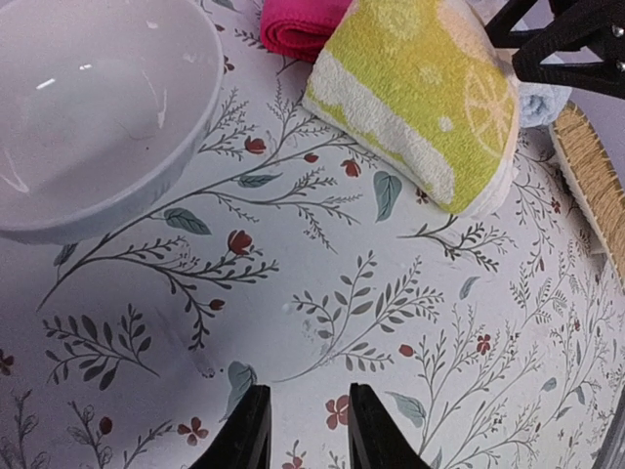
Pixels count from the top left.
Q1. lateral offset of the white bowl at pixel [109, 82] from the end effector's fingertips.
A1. 93 mm left

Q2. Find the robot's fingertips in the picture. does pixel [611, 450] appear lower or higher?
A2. lower

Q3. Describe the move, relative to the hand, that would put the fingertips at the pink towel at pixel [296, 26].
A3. 9 mm left / 122 mm up / 145 mm forward

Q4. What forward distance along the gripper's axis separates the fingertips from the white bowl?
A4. 79 mm

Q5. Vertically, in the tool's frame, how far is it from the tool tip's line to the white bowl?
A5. 95 mm up

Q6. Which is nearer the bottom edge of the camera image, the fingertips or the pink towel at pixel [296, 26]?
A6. the fingertips

